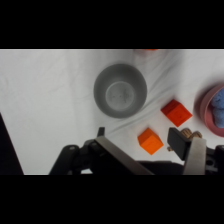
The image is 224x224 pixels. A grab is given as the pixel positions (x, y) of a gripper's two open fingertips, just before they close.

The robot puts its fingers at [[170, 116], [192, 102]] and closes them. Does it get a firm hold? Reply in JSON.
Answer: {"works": false, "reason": "finger_hits_object"}

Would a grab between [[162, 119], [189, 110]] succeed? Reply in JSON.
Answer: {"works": true}

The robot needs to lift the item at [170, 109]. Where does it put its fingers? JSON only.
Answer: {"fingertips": [[164, 121], [186, 104]]}

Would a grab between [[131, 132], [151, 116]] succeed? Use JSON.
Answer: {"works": false, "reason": "misses"}

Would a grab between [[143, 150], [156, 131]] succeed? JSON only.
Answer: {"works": true}

